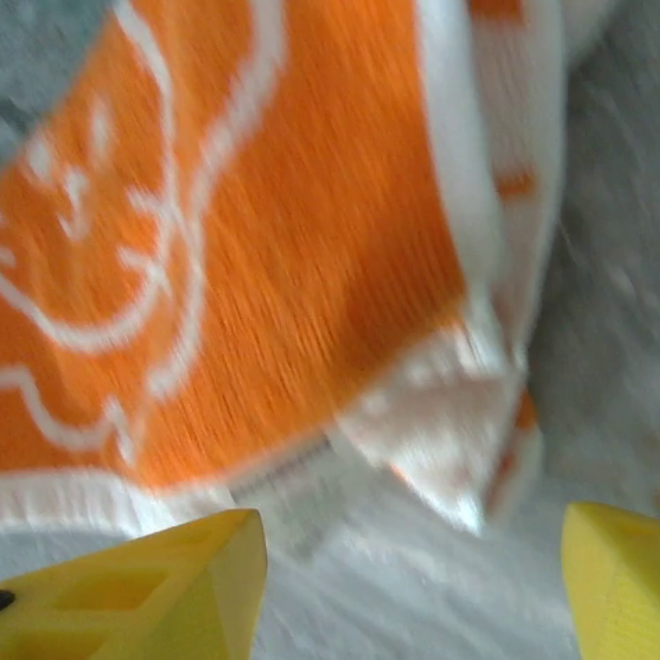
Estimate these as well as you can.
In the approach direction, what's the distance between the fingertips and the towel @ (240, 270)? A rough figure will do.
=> About 1 inch, forward only.
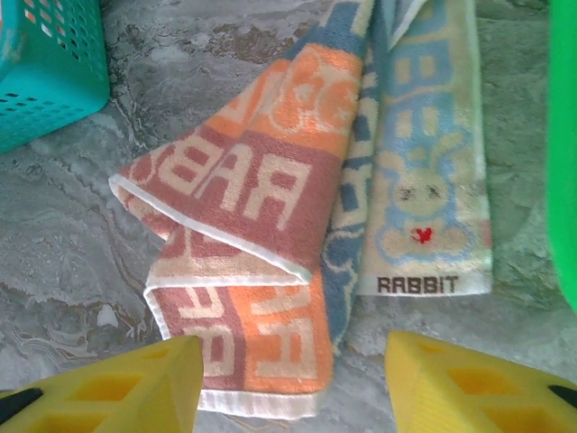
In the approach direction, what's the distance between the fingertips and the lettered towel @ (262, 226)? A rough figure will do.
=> About 4 inches, forward only.
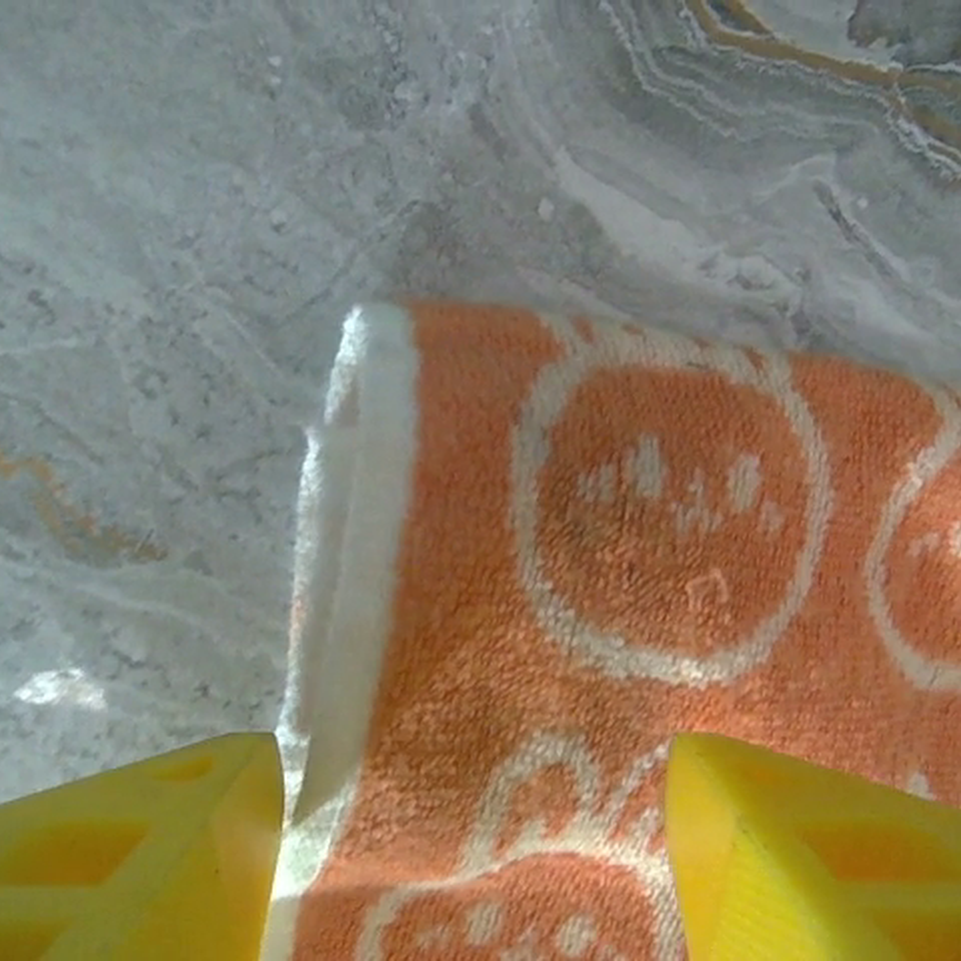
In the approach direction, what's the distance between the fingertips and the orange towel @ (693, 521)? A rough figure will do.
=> About 1 inch, forward only.
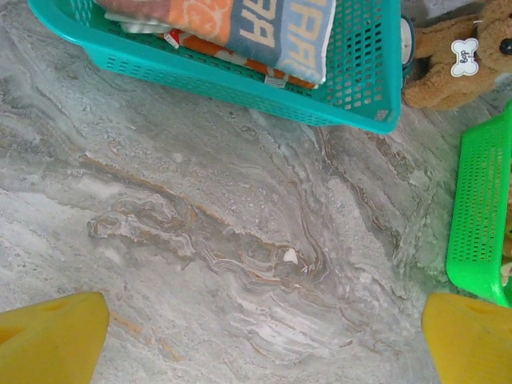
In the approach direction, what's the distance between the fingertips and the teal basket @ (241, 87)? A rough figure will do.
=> About 8 inches, forward only.
